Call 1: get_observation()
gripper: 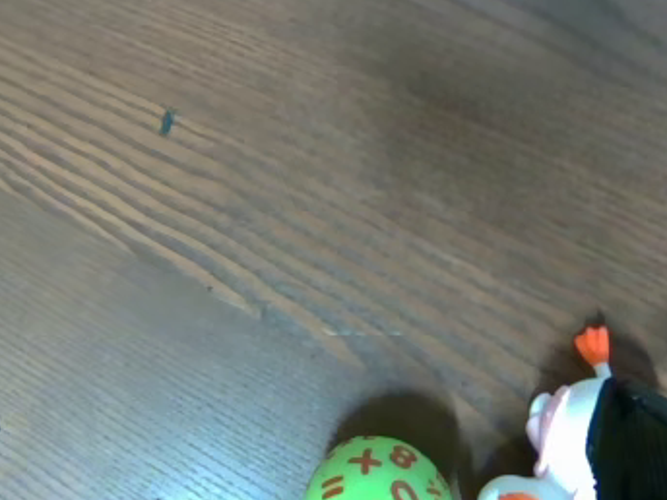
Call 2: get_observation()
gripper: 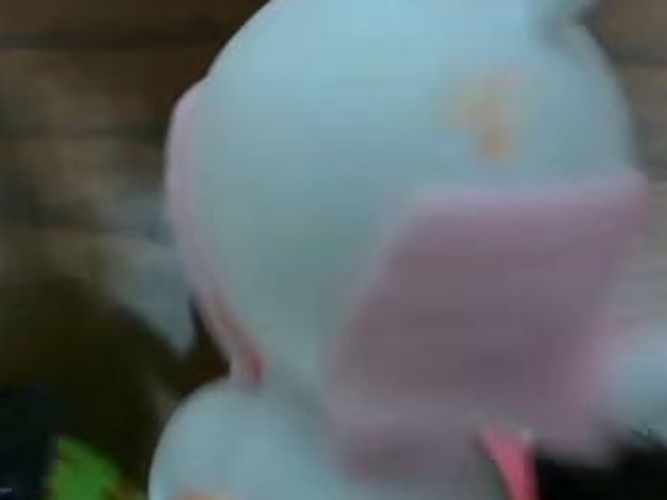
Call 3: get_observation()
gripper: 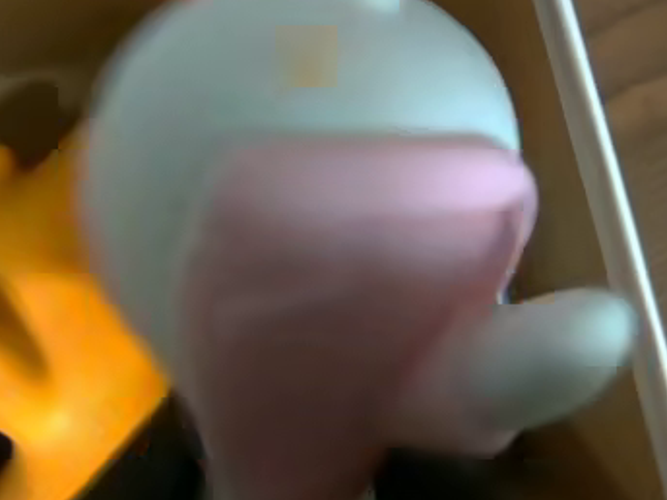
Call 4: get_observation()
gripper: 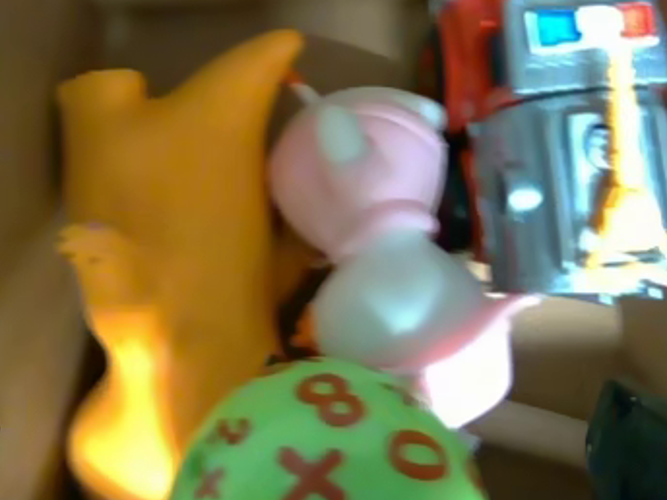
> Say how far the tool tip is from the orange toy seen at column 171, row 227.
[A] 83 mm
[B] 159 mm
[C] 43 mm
A
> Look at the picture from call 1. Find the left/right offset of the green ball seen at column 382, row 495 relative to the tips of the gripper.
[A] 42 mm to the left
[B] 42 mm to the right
B
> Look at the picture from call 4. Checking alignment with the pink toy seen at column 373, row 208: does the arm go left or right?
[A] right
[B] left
A
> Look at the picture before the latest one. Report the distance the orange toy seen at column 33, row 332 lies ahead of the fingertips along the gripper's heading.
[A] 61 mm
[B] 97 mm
A
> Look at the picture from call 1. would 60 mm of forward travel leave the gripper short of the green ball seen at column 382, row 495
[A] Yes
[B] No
A
